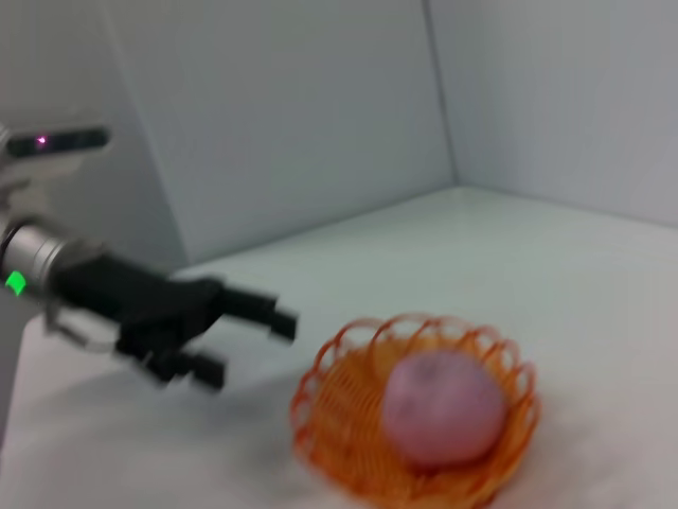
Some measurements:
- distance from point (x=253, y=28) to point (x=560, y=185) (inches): 16.0
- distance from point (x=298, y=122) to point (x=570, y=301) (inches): 17.9
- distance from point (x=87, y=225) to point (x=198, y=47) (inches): 17.8
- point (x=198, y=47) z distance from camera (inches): 30.1
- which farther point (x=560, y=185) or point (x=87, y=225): point (x=87, y=225)
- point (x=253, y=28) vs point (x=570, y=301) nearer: point (x=570, y=301)
